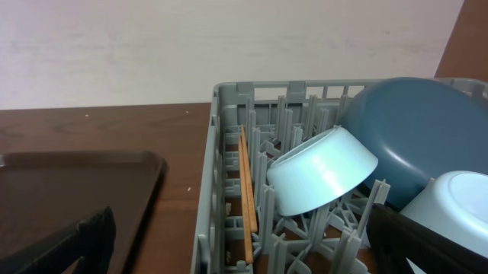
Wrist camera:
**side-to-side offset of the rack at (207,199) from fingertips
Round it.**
left 3 centimetres

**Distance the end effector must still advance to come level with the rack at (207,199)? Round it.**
about 9 centimetres

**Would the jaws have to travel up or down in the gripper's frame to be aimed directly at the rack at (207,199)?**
down

